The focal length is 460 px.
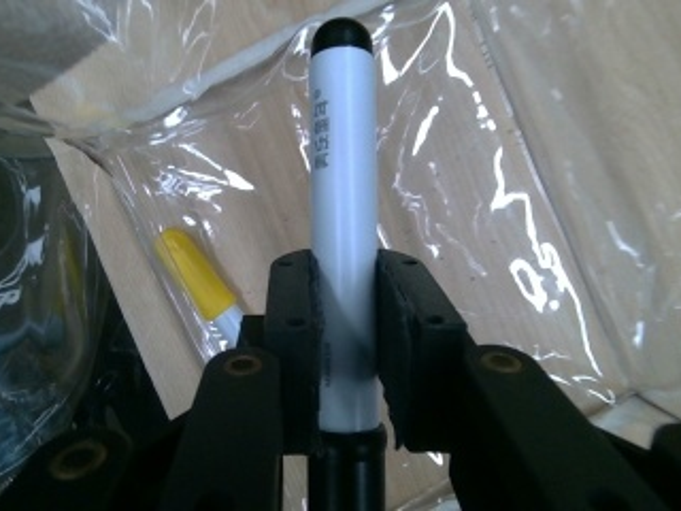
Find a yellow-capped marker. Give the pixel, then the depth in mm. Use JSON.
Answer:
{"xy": [196, 277], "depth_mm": 213}

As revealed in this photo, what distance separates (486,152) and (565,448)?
19.9 centimetres

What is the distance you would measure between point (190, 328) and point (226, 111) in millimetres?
108

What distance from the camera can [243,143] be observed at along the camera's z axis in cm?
22.1

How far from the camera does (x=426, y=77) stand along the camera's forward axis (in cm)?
22.9

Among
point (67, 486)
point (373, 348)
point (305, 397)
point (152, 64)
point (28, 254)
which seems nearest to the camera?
point (67, 486)

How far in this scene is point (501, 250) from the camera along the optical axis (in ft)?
0.786

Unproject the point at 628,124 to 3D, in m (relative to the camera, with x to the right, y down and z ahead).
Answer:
(0.145, -0.066, 0.244)

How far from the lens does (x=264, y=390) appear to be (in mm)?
65

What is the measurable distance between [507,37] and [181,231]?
185 millimetres

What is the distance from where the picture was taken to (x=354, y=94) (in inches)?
4.20

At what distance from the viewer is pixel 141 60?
0.699 ft

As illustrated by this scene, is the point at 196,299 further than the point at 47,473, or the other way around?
the point at 196,299

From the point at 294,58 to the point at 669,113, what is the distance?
19.1 centimetres

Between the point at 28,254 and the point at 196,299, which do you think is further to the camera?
the point at 28,254

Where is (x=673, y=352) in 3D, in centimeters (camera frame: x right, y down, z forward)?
(17.4, 5.1, 25.5)

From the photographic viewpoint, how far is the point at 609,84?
0.241 m

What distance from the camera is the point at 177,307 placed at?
0.731 feet
